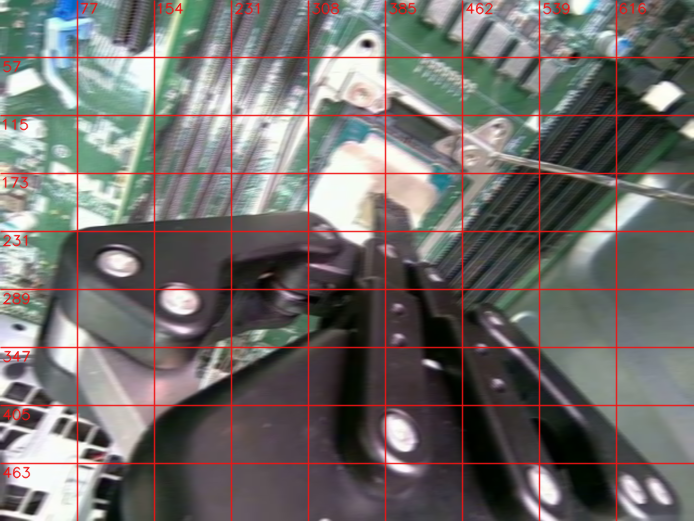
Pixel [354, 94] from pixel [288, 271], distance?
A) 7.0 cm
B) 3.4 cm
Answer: A)
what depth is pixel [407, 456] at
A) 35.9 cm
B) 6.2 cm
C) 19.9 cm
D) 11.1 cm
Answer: B)
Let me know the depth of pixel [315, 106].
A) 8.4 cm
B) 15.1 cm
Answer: B)
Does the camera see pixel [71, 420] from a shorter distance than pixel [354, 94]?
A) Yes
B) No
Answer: B)
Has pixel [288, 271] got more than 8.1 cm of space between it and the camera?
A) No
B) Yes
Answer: B)
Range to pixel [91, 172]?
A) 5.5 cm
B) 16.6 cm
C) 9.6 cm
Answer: B)
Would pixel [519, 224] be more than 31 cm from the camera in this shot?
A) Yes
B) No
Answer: B)
